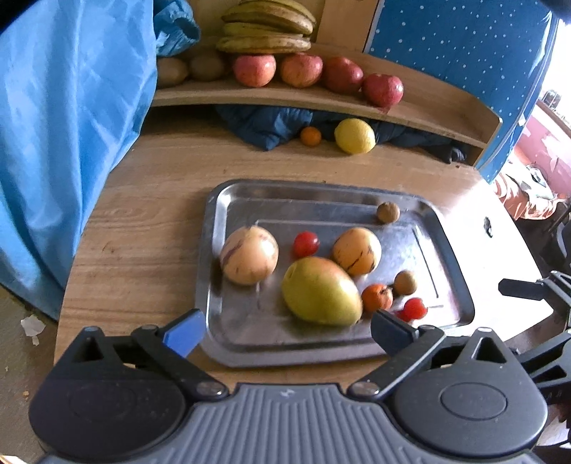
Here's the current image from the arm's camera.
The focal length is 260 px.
### The pale round fruit at x=248, y=255 is the destination. Which way should the lemon be pushed: left or right?
left

### With respect to the metal tray at x=252, y=329, is the lemon on the right or the left as seen in the photo?
right

### The lemon stays put while the pale round fruit at x=248, y=255 is moved to it. Is that move closer to the camera or farther from the camera?
farther

### Thinking about the lemon, would the metal tray at x=252, y=329 need to go farther away from the camera or closer to the camera to end up in the same spot?
farther

### Does the pale round fruit at x=248, y=255 stay within the width that fits between gripper fingers opened to 8 cm?
yes

### Compared to the lemon, is the pale round fruit at x=248, y=255 down or up on screen?
down

